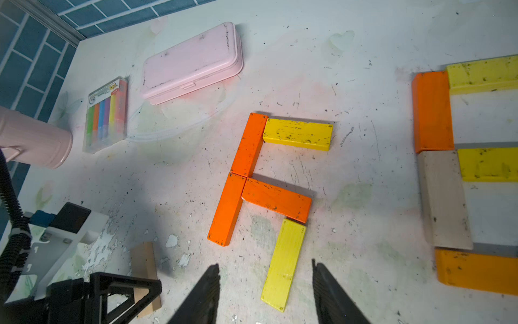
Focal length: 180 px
left or right of the jaws: the yellow block at (279,278)
Answer:
right
Gripper aimed at the orange bar at (229,206), within 30 mm?
Answer:
no
The orange block at (281,200) is on the left or the right of the end effector?
Answer:
right
